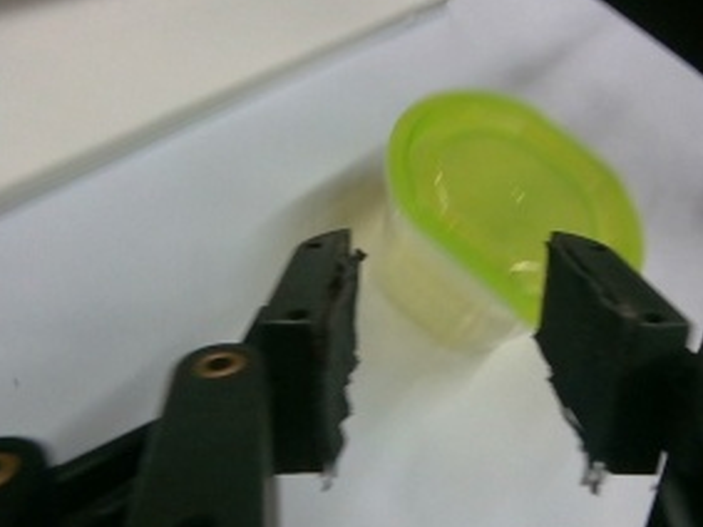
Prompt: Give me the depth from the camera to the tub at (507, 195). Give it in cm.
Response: Roughly 19.8 cm from the viewpoint.

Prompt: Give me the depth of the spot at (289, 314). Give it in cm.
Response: Roughly 7.8 cm from the viewpoint.

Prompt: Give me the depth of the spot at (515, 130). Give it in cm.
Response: Roughly 21.6 cm from the viewpoint.

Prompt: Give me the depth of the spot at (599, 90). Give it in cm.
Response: Roughly 38.5 cm from the viewpoint.

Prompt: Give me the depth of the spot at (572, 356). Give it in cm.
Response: Roughly 8.6 cm from the viewpoint.

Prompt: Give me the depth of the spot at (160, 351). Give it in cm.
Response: Roughly 18.8 cm from the viewpoint.

